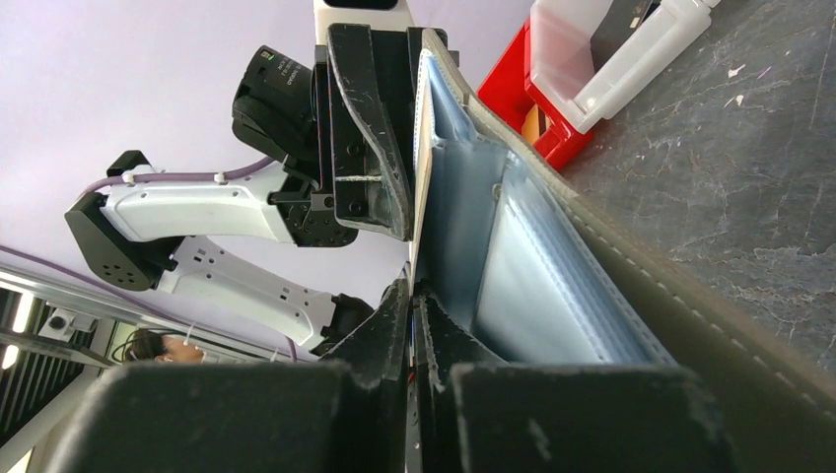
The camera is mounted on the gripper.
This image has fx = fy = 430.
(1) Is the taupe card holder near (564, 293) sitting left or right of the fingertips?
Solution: right
